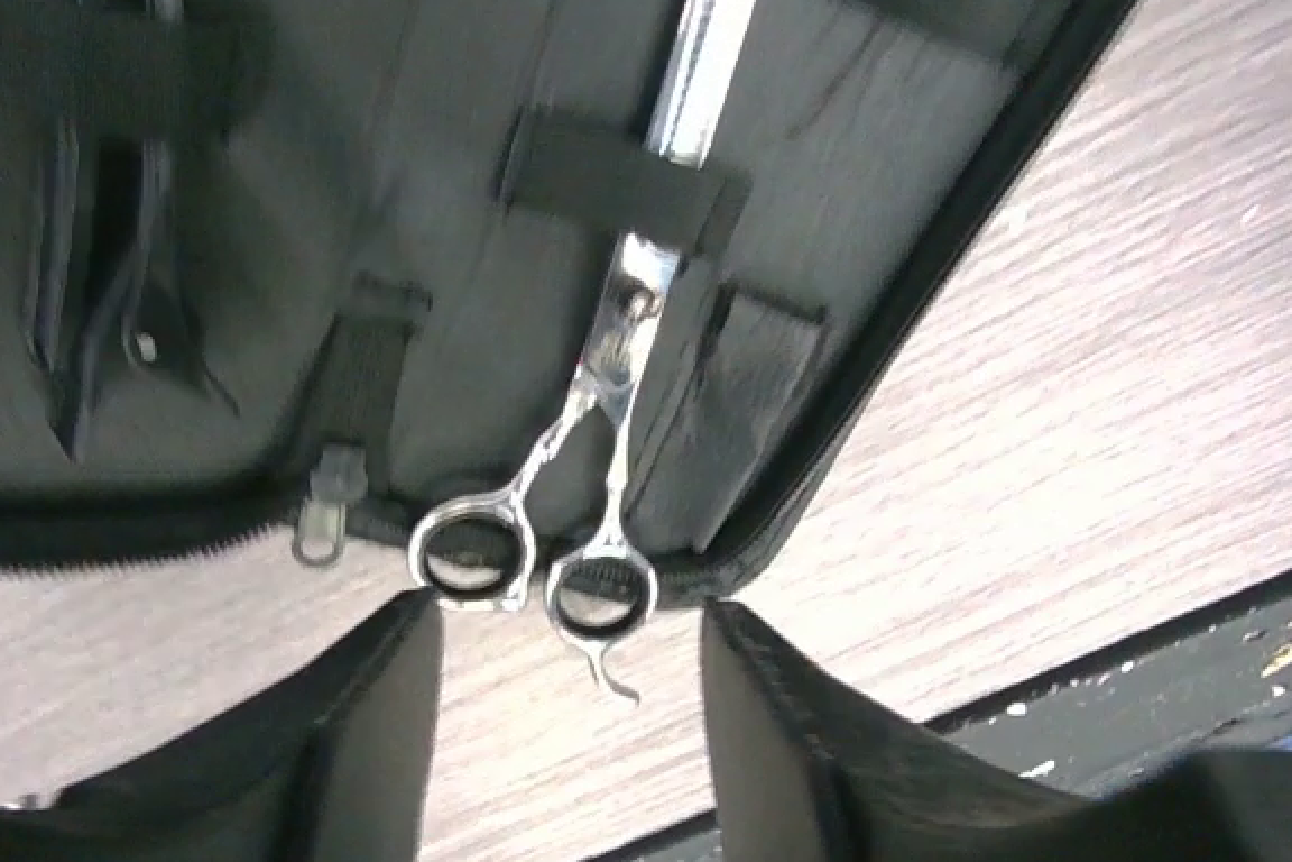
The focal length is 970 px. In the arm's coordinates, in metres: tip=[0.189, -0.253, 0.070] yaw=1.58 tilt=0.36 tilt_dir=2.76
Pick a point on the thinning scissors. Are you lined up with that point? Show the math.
Thinning scissors: pixel (718, 10)
Going straight down, the gripper lands at: (528, 445)
Offset right in the image: about 0.033 m
Offset up in the image: about 0.080 m
Image right, in the arm's axes = (cos(yaw), sin(yaw)) = (cos(1.58), sin(1.58)) = (-0.009, 1.000)
Image up, in the arm's axes = (-sin(yaw), cos(yaw)) = (-1.000, -0.009)
Move = offset right * image right + offset up * image up = 0.033 * (-0.009, 1.000) + 0.080 * (-1.000, -0.009) = (-0.080, 0.032) m
Goal = tip + move = (0.189, -0.253) + (-0.080, 0.032) = (0.109, -0.221) m
Distance to move = sqrt((-0.080)^2 + 0.032^2) = 0.086 m
Lined up (within 0.02 m)? 0.086 >= 0.02, so no
